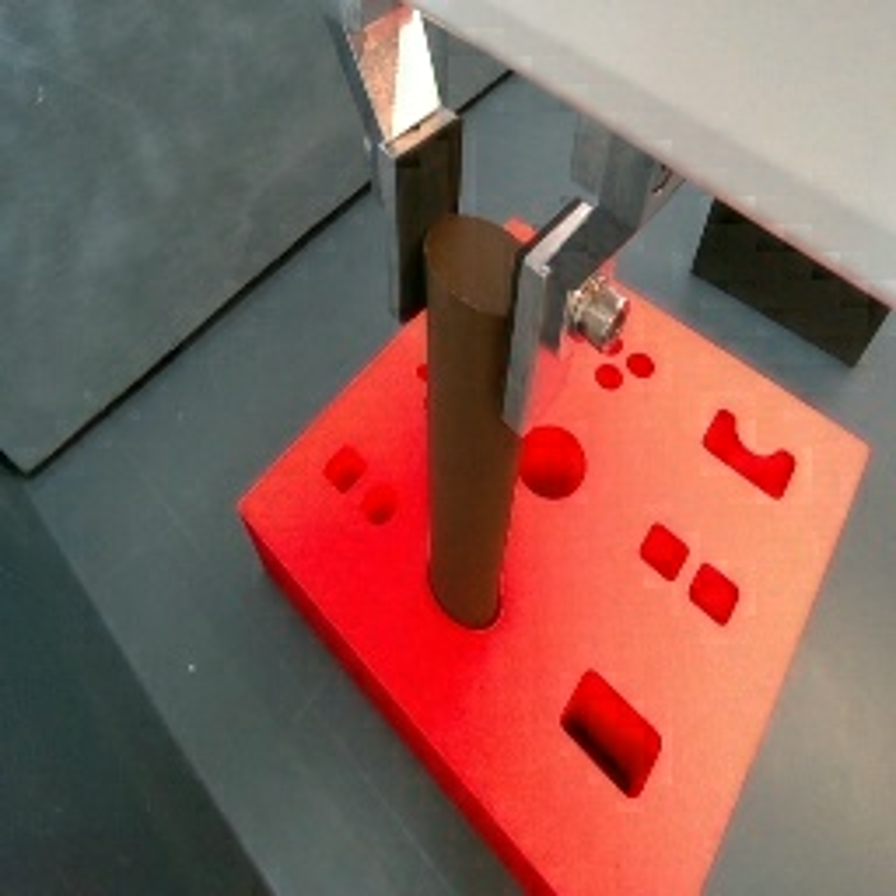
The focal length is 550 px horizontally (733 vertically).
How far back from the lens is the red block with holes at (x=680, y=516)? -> It's 10.2 inches away.
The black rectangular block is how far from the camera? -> It's roughly 15.1 inches from the lens.
